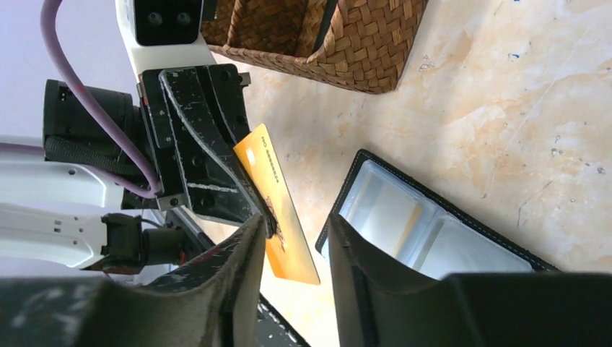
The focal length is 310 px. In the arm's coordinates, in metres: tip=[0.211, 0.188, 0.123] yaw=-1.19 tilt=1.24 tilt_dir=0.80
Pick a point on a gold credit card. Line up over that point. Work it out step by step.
Gold credit card: at (287, 251)
Where the gripper would land: (414, 222)
Gap right in the image ≈ -0.023 m
Gap up in the image ≈ -0.017 m
Image right, in the arm's axes = (cos(yaw), sin(yaw)) = (cos(-1.19), sin(-1.19)) = (0.372, -0.928)
Image up, in the arm's axes = (-sin(yaw), cos(yaw)) = (0.928, 0.372)
Move = gap right × image right + gap up × image up = -0.023 × (0.372, -0.928) + (-0.017) × (0.928, 0.372) = (-0.024, 0.015) m
Target = tip + move = (0.211, 0.188) + (-0.024, 0.015) = (0.187, 0.203) m
Length of the move = √((-0.024)² + 0.015²) = 0.028 m
Lined up already (within 0.02 m)? 0.028 ≥ 0.02, so no
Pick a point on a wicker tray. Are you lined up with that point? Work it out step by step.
Wicker tray: at (358, 61)
Where the gripper would land: (414, 222)
Gap right in the image ≈ -0.009 m
Gap up in the image ≈ 0.108 m
Image right, in the arm's axes = (cos(yaw), sin(yaw)) = (cos(-1.19), sin(-1.19)) = (0.372, -0.928)
Image up, in the arm's axes = (-sin(yaw), cos(yaw)) = (0.928, 0.372)
Move = gap right × image right + gap up × image up = -0.009 × (0.372, -0.928) + 0.108 × (0.928, 0.372) = (0.097, 0.049) m
Target = tip + move = (0.211, 0.188) + (0.097, 0.049) = (0.308, 0.237) m
Length of the move = √(0.097² + 0.049²) = 0.109 m
Lined up (within 0.02 m)? 0.109 ≥ 0.02, so no
